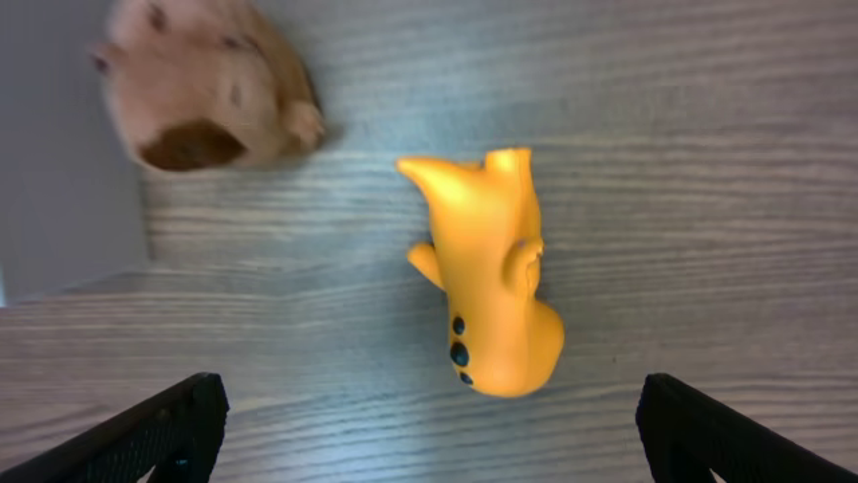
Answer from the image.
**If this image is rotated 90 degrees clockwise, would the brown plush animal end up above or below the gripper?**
Above.

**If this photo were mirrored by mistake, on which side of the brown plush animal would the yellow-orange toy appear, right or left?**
Left.

